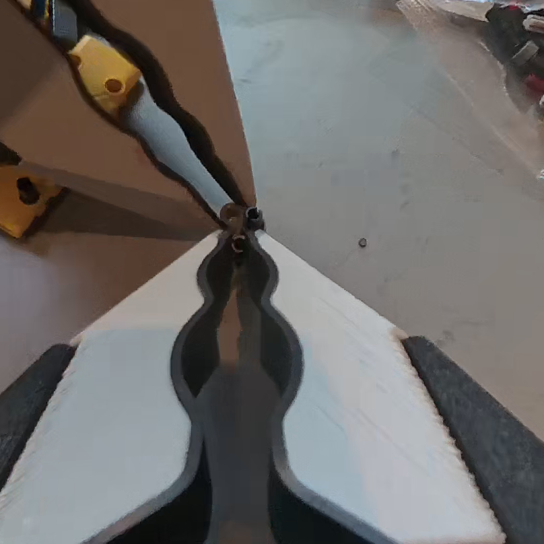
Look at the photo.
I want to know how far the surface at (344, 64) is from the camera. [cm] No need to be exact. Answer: 20 cm.
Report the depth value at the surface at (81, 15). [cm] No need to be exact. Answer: 13 cm.
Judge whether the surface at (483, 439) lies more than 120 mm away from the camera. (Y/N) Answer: N.
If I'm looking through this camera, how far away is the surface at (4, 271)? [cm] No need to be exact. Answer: 17 cm.
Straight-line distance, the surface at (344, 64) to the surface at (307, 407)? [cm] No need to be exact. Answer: 15 cm.
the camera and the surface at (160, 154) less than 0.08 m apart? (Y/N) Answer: N.
